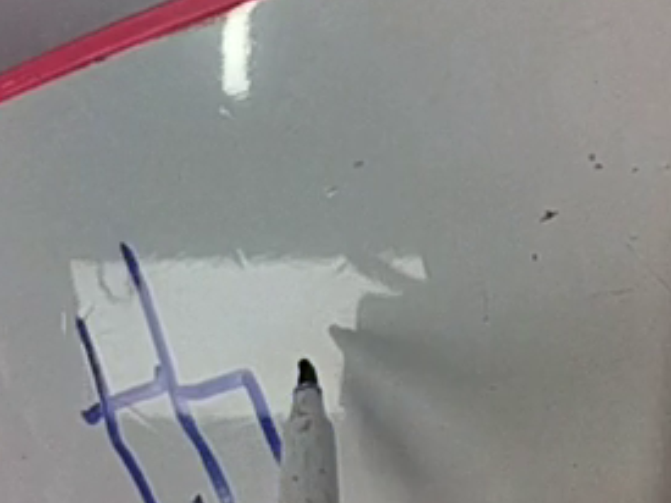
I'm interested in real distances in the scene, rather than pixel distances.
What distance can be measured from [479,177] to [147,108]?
6.1 centimetres

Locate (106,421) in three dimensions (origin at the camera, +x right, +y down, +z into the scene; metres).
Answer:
(-0.046, 0.034, 0.162)

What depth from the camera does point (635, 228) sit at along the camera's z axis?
0.453ft

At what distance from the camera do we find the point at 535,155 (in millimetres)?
140

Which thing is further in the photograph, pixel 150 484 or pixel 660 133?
pixel 150 484

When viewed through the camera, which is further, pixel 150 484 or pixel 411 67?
pixel 150 484

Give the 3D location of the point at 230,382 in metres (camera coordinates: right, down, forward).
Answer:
(-0.020, 0.025, 0.156)

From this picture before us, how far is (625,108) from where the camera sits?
5.33 inches

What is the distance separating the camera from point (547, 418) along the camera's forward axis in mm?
146

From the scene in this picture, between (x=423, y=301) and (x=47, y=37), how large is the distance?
2.213 ft

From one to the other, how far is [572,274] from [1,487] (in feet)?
0.413

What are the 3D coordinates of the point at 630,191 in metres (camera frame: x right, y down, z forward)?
(0.050, -0.010, 0.137)

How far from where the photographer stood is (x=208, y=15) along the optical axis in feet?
0.480

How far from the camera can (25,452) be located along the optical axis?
0.166m

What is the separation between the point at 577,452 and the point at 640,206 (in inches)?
1.80

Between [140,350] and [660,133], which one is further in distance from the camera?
[140,350]

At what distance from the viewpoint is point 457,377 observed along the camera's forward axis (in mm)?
148

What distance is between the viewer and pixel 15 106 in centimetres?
15.5

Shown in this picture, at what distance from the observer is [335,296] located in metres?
0.150

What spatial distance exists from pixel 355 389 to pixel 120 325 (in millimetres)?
47

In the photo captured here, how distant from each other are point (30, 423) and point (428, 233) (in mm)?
91
